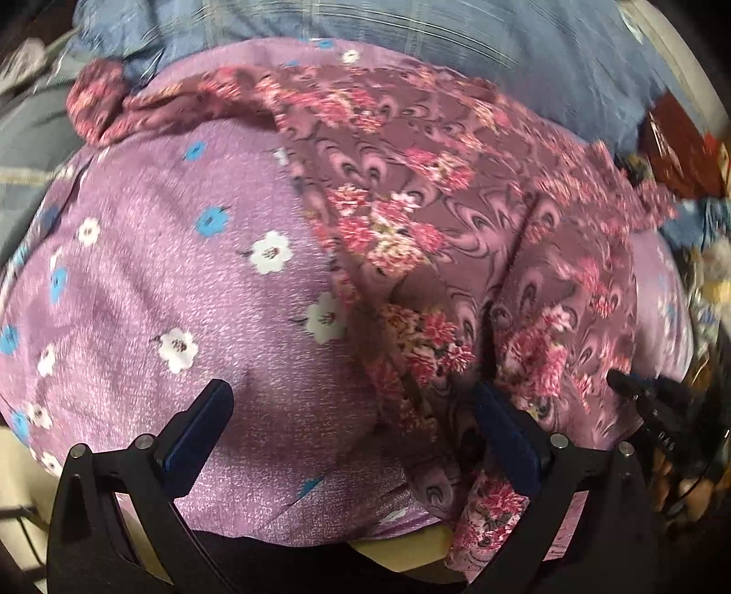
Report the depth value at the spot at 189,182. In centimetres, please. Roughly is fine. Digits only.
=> 15
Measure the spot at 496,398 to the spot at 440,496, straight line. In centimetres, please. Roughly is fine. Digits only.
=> 6
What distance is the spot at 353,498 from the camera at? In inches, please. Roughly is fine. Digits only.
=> 4
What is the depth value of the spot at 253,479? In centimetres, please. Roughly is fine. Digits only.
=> 10
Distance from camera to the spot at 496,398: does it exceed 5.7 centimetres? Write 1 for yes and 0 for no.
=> 1
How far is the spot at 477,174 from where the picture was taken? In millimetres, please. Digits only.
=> 184
